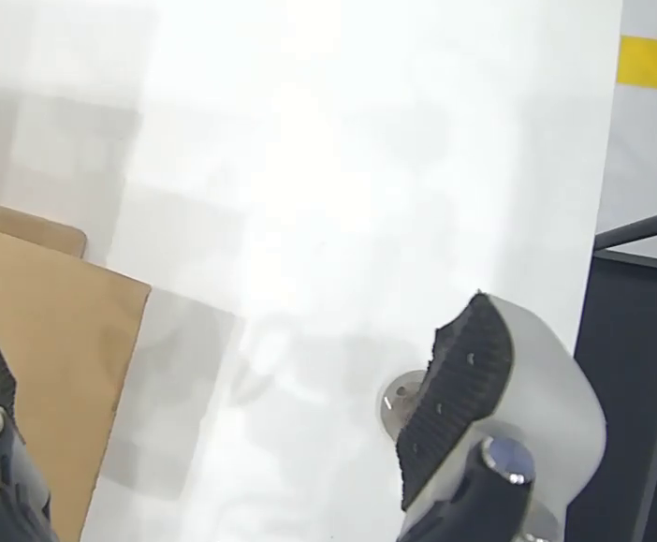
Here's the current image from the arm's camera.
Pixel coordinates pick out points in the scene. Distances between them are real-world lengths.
Distance, pixel (x=370, y=492) to pixel (x=38, y=129)? Tell me briefly.
=> Estimated: 38.1 cm.
What's the camera's distance to pixel (x=321, y=47)? Tell me briefly.
=> The depth is 33.5 cm.
Pixel (x=526, y=218) is less than 10 cm from camera, true?
=> No.
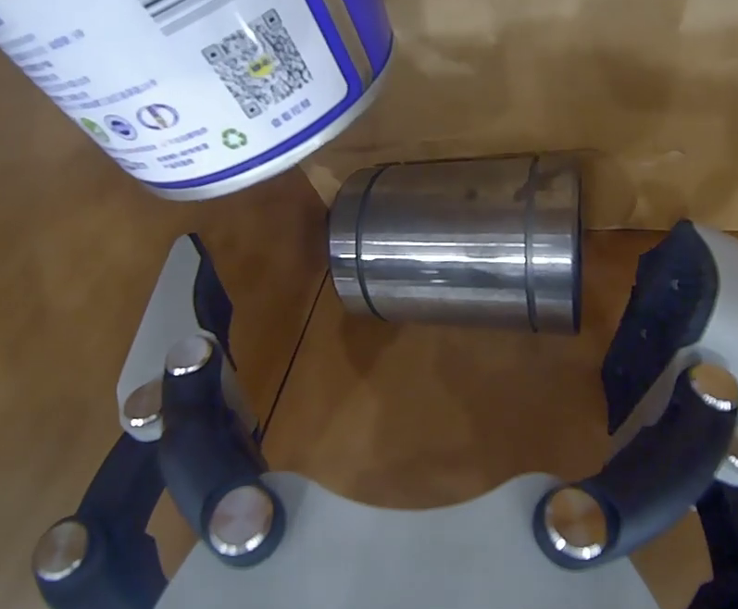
Distance, the shiny metal cylinder near (x=454, y=266) to pixel (x=91, y=514)? Tell me briefly.
=> Estimated: 9.1 cm.
What's the camera's distance to pixel (x=556, y=302)? Tell me briefly.
=> The depth is 11.6 cm.
The shiny metal cylinder near (x=454, y=266) is less than 6 cm from camera, true?
=> No.
